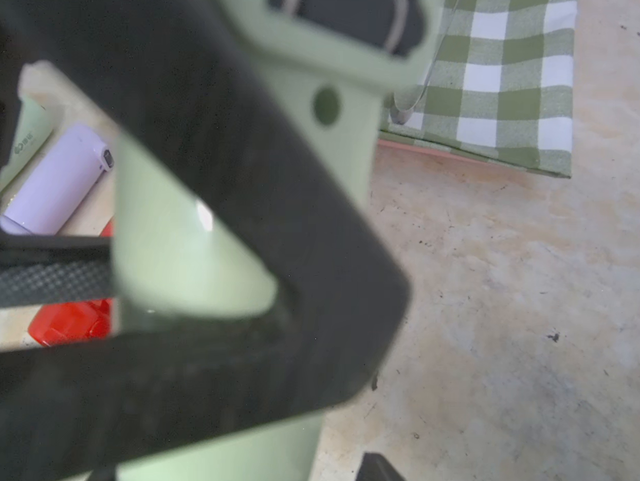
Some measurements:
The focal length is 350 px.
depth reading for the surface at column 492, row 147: 264 mm
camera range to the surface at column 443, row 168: 274 mm
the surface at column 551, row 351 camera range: 237 mm
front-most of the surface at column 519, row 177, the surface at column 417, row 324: The surface at column 417, row 324
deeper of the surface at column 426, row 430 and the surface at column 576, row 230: The surface at column 576, row 230
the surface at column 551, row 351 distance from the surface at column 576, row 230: 77 mm
